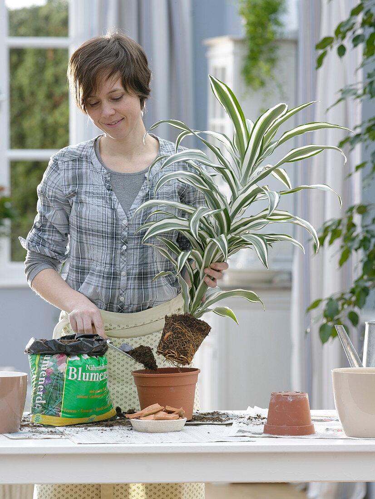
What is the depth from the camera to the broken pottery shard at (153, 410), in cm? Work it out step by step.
Opposite edges: (141, 416), (162, 406)
Real size across the view ≈ 5.8 cm
Size in pixels = √((162 − 141)² + (416 − 406)²) = 23 px
Focal length ≈ 1410 px
Distance = focal length × real size / size in pixels = 1410 × 5.8 / 23 = 355.6 cm
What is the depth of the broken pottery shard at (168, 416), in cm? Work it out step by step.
Opposite edges: (153, 416), (179, 415)
Real size across the view ≈ 6.1 cm
Size in pixels = √((179 − 153)² + (416 − 415)²) = 26 px
Distance = focal length × real size / size in pixels = 1410 × 6.1 / 26 = 330.8 cm
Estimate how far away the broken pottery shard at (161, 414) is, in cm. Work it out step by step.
Opposite edges: (153, 415), (167, 414)
Real size across the view ≈ 3.3 cm
Size in pixels = √((167 − 153)² + (415 − 414)²) = 14 px
Distance = focal length × real size / size in pixels = 1410 × 3.3 / 14 = 332.4 cm
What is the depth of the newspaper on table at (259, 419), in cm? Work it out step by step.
Opposite edges: (225, 430), (343, 431)
Real size across the view ≈ 29.3 cm
Size in pixels = √((343 − 225)² + (431 − 430)²) = 118 px
Distance = focal length × real size / size in pixels = 1410 × 29.3 / 118 = 350.1 cm
